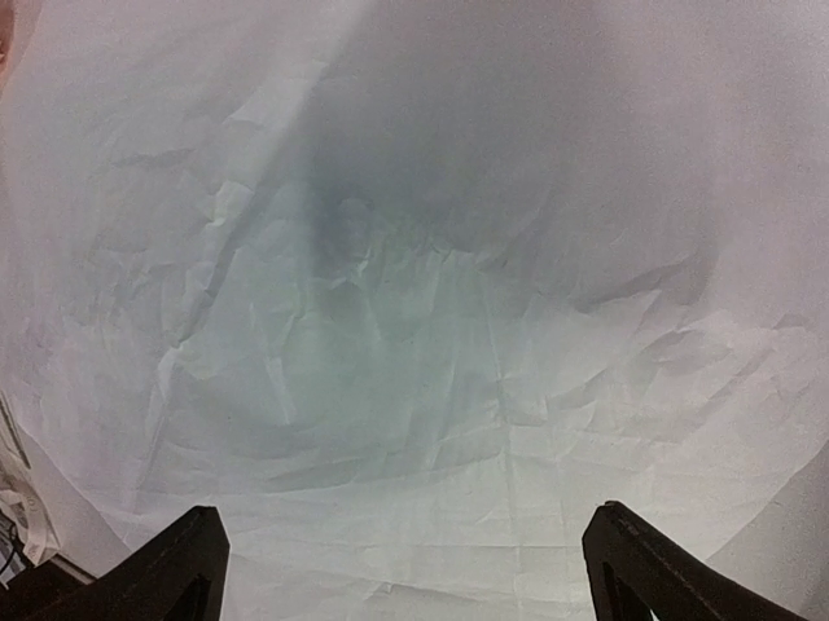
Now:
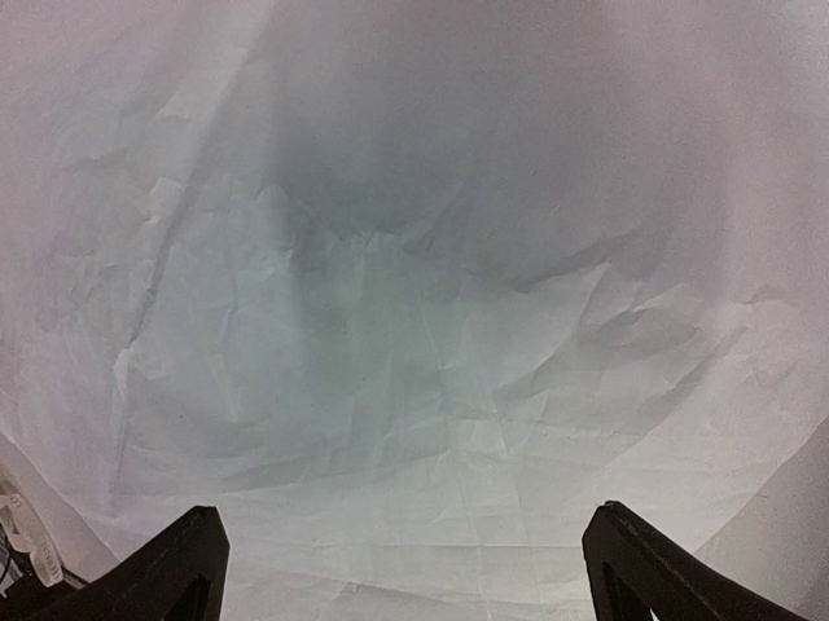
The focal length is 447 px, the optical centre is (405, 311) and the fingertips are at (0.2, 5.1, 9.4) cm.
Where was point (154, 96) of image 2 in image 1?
[224, 100]
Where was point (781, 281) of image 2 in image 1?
[803, 310]
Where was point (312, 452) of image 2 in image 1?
[366, 455]
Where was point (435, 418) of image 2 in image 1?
[491, 424]
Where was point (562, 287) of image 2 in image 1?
[619, 309]
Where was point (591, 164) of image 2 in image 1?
[652, 201]
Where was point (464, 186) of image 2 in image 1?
[540, 214]
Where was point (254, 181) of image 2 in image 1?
[332, 193]
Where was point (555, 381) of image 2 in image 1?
[604, 392]
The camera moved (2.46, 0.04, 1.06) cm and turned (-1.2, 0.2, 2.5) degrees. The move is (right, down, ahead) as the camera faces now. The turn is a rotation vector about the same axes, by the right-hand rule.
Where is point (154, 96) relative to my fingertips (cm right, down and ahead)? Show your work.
In image 1: (224, 100)
Lens distortion: too large to triangulate
Depth by eye ~ 15.6 cm
Right of the camera ~ -10.8 cm
Down from the camera ~ -9.2 cm
From the fingertips = (right, down, depth) - fingertips = (-10.8, -9.2, 15.6) - (0.2, 5.1, 9.4) = (-11.0, -14.3, 6.2) cm
Would closing now pinch that exact spot? no
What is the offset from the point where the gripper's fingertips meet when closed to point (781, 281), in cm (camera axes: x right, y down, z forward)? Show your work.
In image 1: (803, 310)
Lens distortion: too large to triangulate
Depth by eye ~ 11.1 cm
Right of the camera ~ 12.4 cm
Down from the camera ~ -1.0 cm
From the fingertips = (right, down, depth) - fingertips = (12.4, -1.0, 11.1) - (0.2, 5.1, 9.4) = (12.2, -6.1, 1.7) cm
Would closing now pinch that exact spot? no
